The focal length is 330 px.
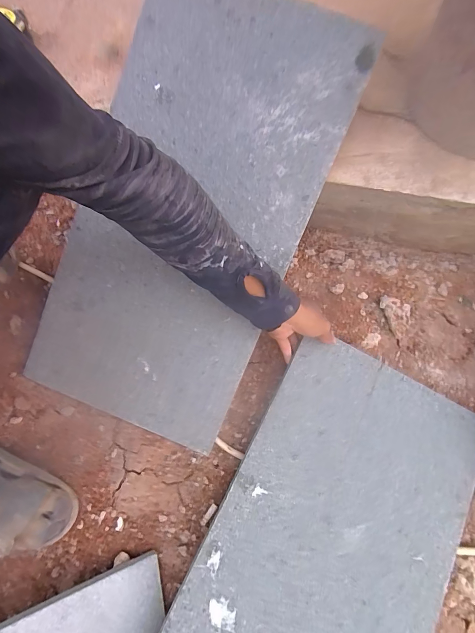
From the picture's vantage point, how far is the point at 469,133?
16.34 inches

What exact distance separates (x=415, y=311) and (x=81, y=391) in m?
0.53

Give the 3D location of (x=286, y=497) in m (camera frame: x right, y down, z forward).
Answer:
(0.062, 0.237, 0.452)

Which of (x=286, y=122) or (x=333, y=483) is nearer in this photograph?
(x=286, y=122)

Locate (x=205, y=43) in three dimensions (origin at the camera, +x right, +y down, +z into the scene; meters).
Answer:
(-0.041, -0.343, 0.396)

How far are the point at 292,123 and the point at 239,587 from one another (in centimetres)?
58.1

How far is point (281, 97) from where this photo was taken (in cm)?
40.4

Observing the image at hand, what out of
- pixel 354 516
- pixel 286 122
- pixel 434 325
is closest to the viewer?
pixel 286 122

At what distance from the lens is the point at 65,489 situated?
464mm

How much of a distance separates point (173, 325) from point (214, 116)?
0.919ft

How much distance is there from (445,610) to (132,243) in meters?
0.64

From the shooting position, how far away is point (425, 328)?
0.55 m

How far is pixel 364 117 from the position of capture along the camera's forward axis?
0.46 meters

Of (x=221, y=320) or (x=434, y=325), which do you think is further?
(x=434, y=325)

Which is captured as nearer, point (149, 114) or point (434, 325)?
point (149, 114)

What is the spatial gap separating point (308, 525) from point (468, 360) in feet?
1.13

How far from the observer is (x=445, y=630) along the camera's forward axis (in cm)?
46.6

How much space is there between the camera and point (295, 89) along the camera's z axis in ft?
1.32

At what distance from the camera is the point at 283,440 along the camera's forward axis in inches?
18.39

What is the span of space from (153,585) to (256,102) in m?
0.64

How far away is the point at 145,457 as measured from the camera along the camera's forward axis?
0.49 m

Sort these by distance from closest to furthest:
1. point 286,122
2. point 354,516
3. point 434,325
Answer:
point 286,122 < point 354,516 < point 434,325

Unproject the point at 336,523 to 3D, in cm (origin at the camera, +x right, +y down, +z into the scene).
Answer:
(12.8, 27.0, 45.4)
